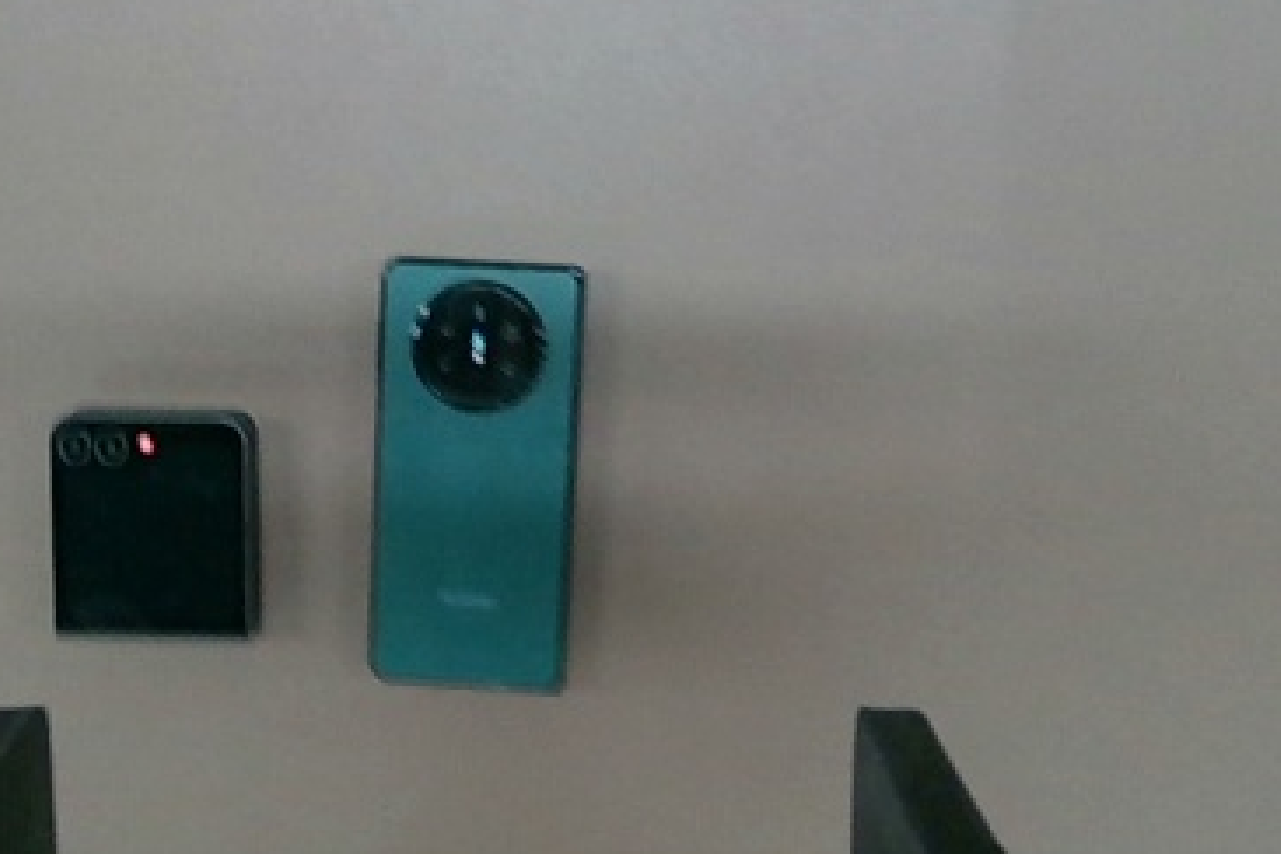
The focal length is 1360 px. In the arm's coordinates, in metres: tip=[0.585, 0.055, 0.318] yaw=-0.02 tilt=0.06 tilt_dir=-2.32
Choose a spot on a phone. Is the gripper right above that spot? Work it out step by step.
Phone: pixel (477, 334)
Going straight down, the gripper lands at: (547, 287)
Gap right in the image ~ -0.024 m
Gap up in the image ~ -0.015 m
Image right, in the arm's axes = (cos(yaw), sin(yaw)) = (cos(-0.02), sin(-0.02)) = (1.000, -0.020)
Image up, in the arm's axes = (-sin(yaw), cos(yaw)) = (0.020, 1.000)
Move = gap right * image right + gap up * image up = -0.024 * (1.000, -0.020) + (-0.015) * (0.020, 1.000) = (-0.024, -0.015) m
New position = tip + move = (0.585, 0.055) + (-0.024, -0.015) = (0.561, 0.040) m
Length of the move = sqrt((-0.024)**2 + (-0.015)**2) = 0.028 m
Lined up (within 0.02 m)? 0.028 >= 0.02, so no
